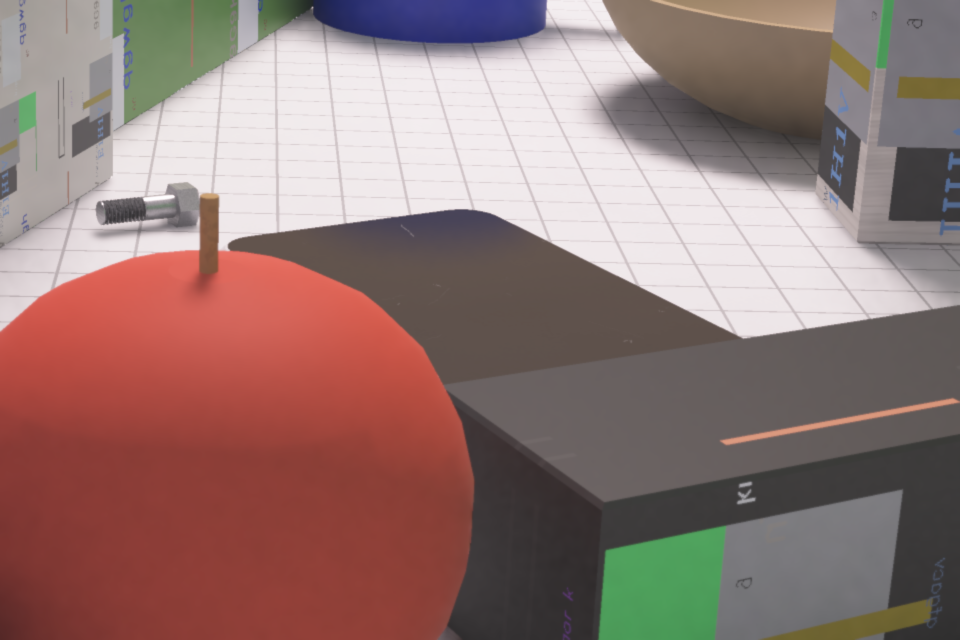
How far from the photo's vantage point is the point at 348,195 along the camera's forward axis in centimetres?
55.7

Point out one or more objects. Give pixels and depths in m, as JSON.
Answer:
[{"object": "bolt", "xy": [154, 207], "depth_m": 0.519}]

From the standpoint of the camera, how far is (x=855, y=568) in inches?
12.64

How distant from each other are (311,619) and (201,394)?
0.030 meters

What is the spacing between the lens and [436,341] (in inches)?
17.13

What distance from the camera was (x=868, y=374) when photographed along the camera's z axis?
346 mm

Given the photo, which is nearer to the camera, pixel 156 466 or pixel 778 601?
pixel 156 466

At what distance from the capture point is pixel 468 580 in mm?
329

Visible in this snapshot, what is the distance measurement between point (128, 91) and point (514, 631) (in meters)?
0.326

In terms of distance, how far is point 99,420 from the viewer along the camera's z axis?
0.868 feet

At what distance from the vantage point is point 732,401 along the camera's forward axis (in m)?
0.332

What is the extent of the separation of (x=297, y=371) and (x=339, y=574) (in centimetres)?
2.5

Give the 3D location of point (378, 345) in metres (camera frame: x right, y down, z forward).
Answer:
(-0.013, 0.003, 0.282)

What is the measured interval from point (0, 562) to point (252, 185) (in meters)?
0.300

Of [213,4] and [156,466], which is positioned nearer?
[156,466]

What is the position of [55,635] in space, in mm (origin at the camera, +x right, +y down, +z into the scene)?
(-52, 38, 266)

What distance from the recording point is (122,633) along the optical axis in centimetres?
26.3

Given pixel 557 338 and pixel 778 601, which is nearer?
pixel 778 601
